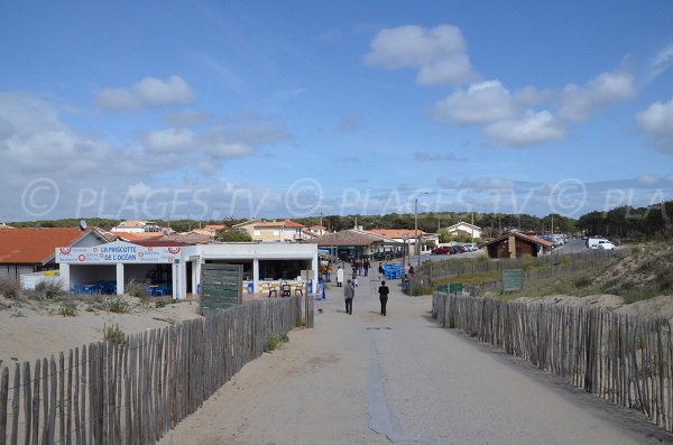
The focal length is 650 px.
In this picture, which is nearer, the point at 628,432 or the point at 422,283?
the point at 628,432

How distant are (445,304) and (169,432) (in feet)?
60.9

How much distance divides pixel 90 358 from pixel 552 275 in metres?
38.9

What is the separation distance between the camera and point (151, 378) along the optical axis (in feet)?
26.0

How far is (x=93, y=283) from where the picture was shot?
4206 centimetres

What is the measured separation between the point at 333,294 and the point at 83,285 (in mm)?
16299

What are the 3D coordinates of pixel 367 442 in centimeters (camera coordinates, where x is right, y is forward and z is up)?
(38, 795, -270)

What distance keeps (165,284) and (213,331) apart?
3162 centimetres

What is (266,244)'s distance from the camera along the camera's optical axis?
44.5 meters

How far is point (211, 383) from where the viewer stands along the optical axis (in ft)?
35.7

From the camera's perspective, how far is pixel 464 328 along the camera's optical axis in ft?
74.5

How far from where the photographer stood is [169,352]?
8680 mm

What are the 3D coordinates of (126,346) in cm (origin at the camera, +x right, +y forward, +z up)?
(-232, 716, -137)

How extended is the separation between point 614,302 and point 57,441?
1816 cm

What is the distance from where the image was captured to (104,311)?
20.1 metres

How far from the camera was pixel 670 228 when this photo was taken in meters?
28.0

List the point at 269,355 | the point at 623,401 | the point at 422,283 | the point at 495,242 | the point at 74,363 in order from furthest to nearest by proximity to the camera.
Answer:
the point at 495,242 → the point at 422,283 → the point at 269,355 → the point at 623,401 → the point at 74,363

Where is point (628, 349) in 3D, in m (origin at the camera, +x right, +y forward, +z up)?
(4.25, 9.44, -1.84)

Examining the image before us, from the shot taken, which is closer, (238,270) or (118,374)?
(118,374)

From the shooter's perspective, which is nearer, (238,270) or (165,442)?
(165,442)

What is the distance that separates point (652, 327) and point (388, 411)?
152 inches

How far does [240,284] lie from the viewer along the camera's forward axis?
72.8ft

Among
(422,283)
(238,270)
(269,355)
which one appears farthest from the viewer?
(422,283)
